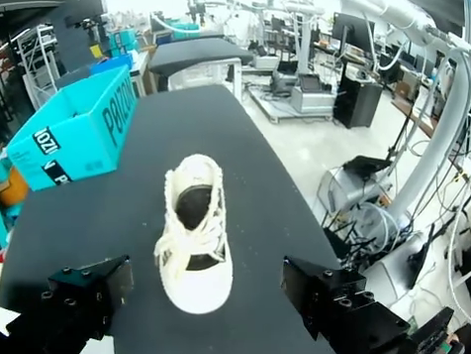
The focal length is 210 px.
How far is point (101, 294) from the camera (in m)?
0.071
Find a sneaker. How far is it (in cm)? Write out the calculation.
Location: (195, 242)
Opposite edges: (159, 238), (225, 231)
Apparent span = √((225 − 159)² + (238 − 231)²) = 66 px
Physical span ≈ 8.1 cm
Distance = focal length × physical span / apparent span = 210 × 8.1 / 66 = 25.8 cm
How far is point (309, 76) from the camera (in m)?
1.660
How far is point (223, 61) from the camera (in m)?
1.207
